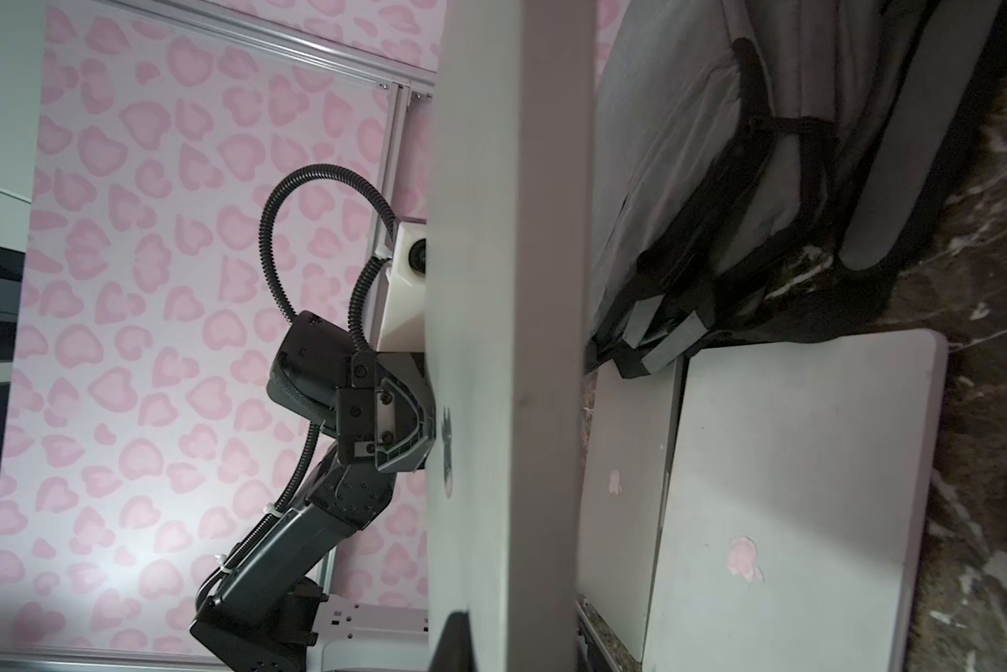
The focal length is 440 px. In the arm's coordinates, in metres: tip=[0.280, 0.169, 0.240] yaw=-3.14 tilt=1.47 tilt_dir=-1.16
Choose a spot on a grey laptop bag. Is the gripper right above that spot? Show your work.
Grey laptop bag: pixel (729, 163)
Spot straight below the gripper: right of the picture
Gap right in the picture ~ 0.007 m (measured parallel to the ground, though from here the point appears left of the landing spot)
Gap up in the picture ~ 0.269 m
Picture right, in the arm's axes = (cos(yaw), sin(yaw)) = (cos(-3.14), sin(-3.14)) = (-1.000, -0.002)
Picture up, in the arm's axes = (-sin(yaw), cos(yaw)) = (0.002, -1.000)
Move = gap right * picture right + gap up * picture up = 0.007 * (-1.000, -0.002) + 0.269 * (0.002, -1.000) = (-0.006, -0.269) m
New position = tip + move = (0.280, 0.169) + (-0.006, -0.269) = (0.274, -0.100) m
Length of the move = sqrt((-0.006)**2 + (-0.269)**2) = 0.269 m
Lined up (within 0.02 m)? 0.269 >= 0.02, so no
